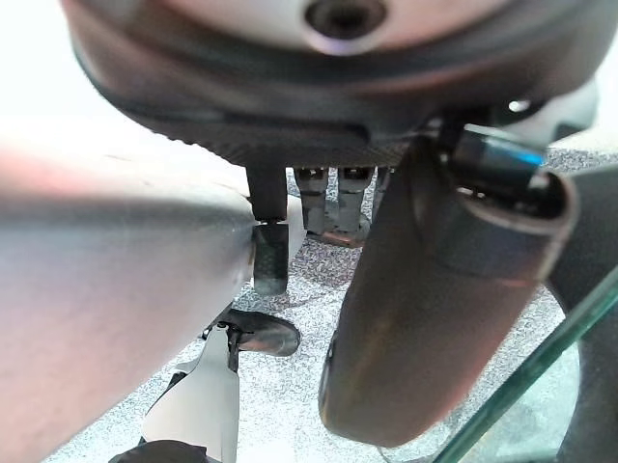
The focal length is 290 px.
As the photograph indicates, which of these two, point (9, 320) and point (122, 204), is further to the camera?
point (122, 204)

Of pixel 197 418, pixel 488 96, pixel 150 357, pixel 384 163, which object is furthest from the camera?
pixel 197 418

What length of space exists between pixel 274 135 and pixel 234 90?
1.2cm

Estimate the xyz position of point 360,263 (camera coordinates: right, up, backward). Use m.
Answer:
(0.009, -0.005, -0.075)

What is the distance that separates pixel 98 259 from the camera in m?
0.071

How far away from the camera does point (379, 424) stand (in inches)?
3.70

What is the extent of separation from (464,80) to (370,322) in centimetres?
5.1

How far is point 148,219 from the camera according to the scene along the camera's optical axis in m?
0.087

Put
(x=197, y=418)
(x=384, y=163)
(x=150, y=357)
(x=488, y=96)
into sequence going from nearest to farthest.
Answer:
(x=488, y=96) → (x=384, y=163) → (x=150, y=357) → (x=197, y=418)

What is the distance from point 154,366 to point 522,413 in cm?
75.9

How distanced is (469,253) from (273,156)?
50 mm

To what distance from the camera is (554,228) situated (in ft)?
0.158

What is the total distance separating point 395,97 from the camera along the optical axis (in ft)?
0.159

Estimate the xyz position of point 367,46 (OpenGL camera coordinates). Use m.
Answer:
(0.006, 0.029, -0.042)

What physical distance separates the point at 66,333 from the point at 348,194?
112 millimetres

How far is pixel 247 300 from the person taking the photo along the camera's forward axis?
57.5 cm

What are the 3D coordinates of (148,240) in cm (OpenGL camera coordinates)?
(-5.2, 0.1, -8.7)

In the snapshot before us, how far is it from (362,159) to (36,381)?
0.294ft

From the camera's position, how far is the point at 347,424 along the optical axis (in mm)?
100

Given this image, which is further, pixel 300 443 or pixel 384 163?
pixel 300 443

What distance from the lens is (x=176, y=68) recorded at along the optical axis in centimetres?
4.7

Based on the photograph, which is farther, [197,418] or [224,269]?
[197,418]

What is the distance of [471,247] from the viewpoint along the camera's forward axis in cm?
5.0
